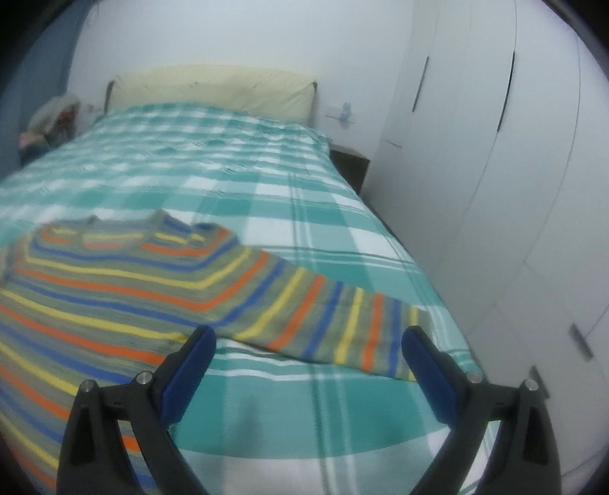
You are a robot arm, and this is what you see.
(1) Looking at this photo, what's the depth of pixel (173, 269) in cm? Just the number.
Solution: 25.5
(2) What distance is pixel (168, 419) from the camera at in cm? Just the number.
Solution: 5.4
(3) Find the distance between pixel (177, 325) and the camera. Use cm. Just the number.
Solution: 19.3
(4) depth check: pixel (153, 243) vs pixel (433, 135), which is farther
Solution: pixel (433, 135)
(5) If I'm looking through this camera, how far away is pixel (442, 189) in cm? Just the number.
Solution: 104.9
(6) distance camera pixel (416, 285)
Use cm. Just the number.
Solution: 33.7
